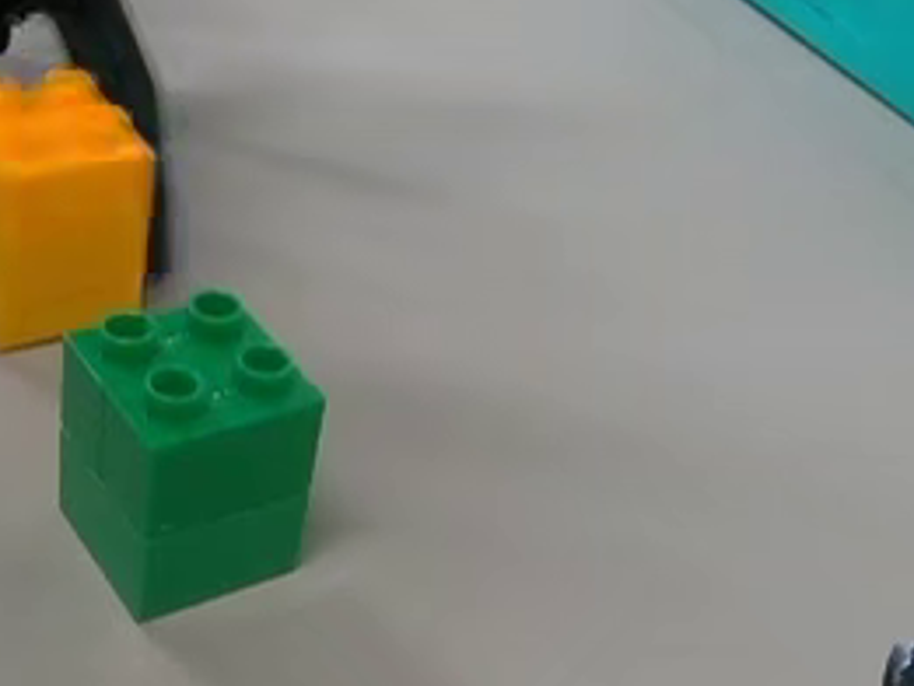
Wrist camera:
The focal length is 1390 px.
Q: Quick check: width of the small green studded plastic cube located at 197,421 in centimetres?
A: ~4.0 cm
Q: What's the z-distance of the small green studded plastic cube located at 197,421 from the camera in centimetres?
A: ~20.4 cm
